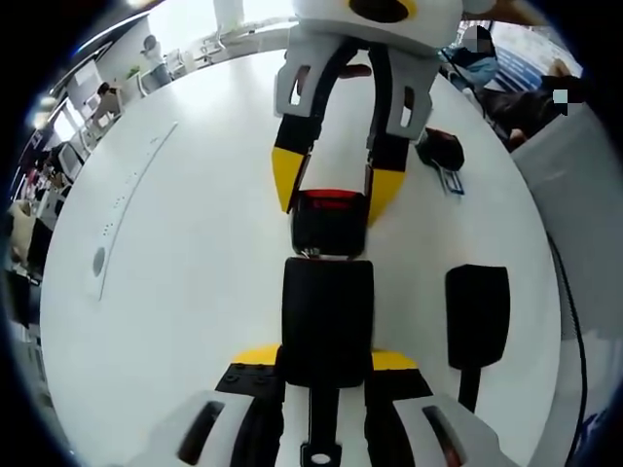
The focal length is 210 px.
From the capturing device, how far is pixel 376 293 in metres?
0.14

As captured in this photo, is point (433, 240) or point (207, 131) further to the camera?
point (207, 131)

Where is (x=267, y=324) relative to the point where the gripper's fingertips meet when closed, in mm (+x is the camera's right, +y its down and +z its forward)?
(-40, -8, 12)

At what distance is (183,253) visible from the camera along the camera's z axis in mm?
145

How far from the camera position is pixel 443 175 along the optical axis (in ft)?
0.58

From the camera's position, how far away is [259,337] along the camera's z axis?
0.12 metres

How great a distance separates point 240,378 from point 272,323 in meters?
0.06

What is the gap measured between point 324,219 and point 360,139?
4.73 inches

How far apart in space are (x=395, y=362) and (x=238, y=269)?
0.391ft

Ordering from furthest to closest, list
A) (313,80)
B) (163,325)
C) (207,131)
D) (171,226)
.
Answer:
(207,131) → (171,226) → (163,325) → (313,80)

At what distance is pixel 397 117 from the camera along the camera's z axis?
0.342 feet

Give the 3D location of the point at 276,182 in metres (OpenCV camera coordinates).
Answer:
(-0.031, -0.045, 0.135)

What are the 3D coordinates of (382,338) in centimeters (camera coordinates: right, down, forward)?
(4.1, 6.0, 12.5)

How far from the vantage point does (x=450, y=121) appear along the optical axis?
0.738ft

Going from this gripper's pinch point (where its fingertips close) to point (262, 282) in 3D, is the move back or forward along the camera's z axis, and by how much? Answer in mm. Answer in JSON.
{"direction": "forward", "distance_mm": 23}

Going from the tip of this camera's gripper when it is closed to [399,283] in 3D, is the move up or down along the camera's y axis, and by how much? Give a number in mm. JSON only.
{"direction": "up", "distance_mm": 33}

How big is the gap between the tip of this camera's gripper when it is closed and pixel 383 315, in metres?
0.04

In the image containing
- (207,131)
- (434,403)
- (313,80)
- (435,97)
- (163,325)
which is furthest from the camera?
(435,97)

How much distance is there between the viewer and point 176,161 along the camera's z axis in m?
0.19

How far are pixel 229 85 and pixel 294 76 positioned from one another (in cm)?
31.0

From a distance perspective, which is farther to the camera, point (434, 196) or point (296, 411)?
point (434, 196)

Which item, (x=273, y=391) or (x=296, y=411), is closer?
(x=273, y=391)

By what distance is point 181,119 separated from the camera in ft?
0.76

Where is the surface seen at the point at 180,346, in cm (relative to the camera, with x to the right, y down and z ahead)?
(-10.7, 7.5, 11.7)

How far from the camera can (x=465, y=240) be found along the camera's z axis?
0.15m

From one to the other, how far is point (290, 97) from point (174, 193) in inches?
6.04

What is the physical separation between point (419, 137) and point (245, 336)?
0.573 ft
